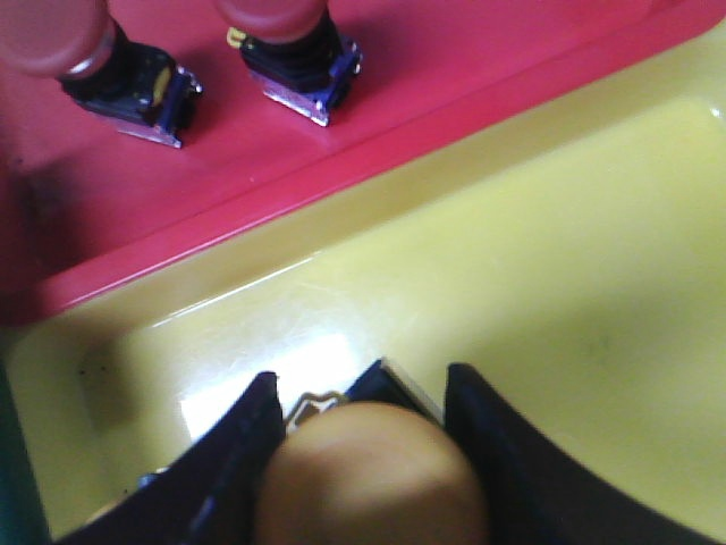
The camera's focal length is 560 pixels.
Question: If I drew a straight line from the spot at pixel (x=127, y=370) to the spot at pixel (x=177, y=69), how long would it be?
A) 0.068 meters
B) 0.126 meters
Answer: B) 0.126 meters

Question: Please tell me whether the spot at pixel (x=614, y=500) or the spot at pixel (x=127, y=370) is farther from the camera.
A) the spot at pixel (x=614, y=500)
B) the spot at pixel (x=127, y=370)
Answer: B) the spot at pixel (x=127, y=370)

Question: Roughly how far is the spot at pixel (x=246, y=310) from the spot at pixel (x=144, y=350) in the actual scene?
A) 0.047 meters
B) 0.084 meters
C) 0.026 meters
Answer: A) 0.047 meters

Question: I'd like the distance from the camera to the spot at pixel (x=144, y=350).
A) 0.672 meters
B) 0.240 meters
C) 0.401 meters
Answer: B) 0.240 meters

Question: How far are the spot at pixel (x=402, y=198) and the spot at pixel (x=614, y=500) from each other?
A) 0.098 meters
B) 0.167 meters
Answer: B) 0.167 meters

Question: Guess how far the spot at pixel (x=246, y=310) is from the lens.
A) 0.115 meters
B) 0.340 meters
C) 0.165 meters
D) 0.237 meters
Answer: D) 0.237 meters

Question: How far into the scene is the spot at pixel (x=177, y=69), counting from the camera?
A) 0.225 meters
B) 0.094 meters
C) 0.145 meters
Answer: A) 0.225 meters

